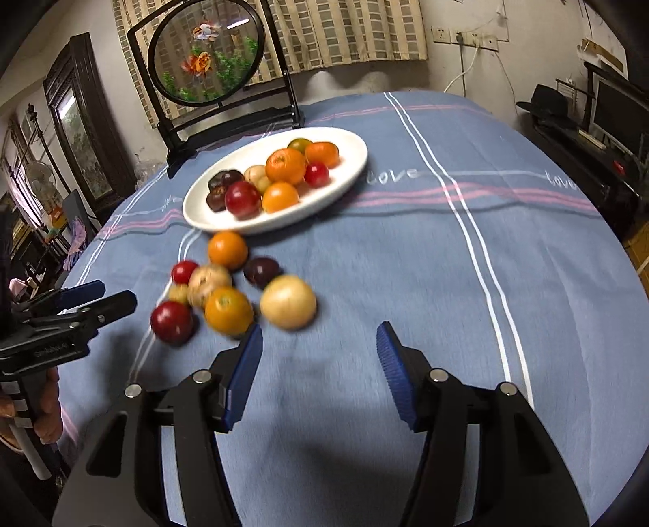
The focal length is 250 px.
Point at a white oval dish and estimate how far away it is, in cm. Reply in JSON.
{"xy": [352, 147], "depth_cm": 31.0}
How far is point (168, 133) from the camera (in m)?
0.50
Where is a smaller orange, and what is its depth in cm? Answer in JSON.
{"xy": [226, 247], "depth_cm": 21.8}
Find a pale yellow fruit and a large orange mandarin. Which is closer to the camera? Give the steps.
Pale yellow fruit: at (289, 304), depth ≈ 15.9 cm
Large orange mandarin: at (287, 163), depth ≈ 24.8 cm
Compare the depths: 15.9 < 24.8
Answer: pale yellow fruit
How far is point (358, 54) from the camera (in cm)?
76.1
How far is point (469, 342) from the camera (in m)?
0.14
